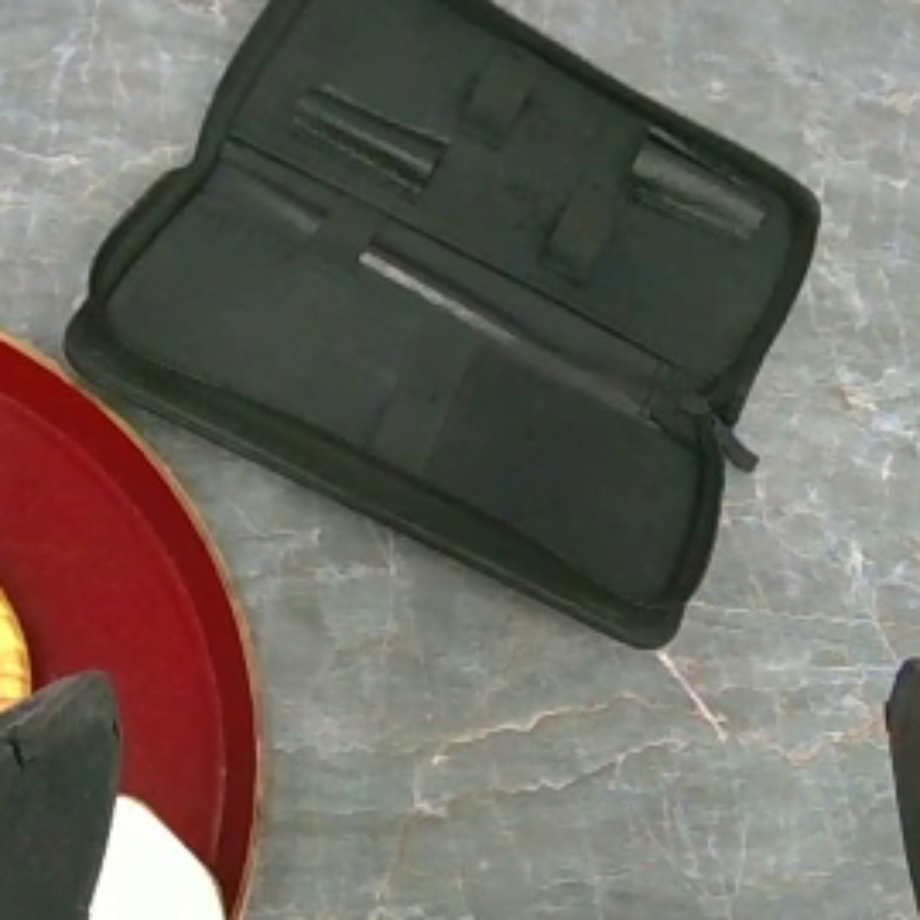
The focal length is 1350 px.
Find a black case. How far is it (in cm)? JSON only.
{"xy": [449, 278], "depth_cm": 48.3}
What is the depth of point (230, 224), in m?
0.464
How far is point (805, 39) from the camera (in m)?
0.569
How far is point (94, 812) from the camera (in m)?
0.140
